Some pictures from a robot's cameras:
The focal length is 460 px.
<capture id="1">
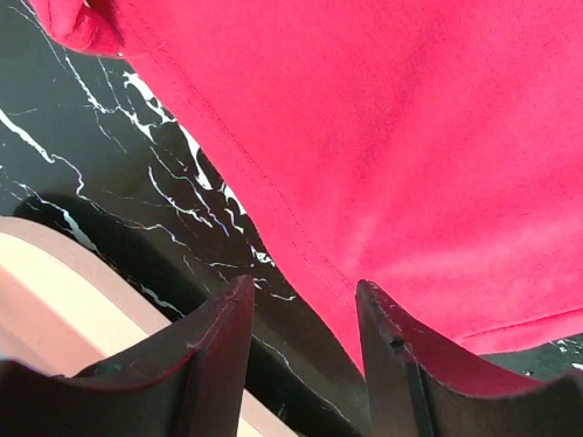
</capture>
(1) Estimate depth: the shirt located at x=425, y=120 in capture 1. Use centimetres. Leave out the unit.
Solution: 14.7
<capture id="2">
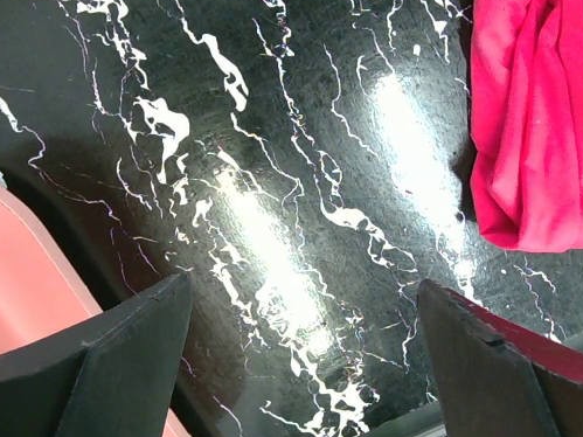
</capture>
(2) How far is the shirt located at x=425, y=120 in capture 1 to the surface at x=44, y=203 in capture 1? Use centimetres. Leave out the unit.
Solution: 22.5
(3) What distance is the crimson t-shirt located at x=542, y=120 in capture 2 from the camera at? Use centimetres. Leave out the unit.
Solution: 26.9
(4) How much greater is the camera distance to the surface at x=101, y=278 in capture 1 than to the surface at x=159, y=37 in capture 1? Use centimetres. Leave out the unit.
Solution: 7.0
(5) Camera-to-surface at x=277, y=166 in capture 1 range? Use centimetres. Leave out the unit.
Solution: 18.3
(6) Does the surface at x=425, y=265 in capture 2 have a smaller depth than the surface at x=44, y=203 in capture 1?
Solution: no
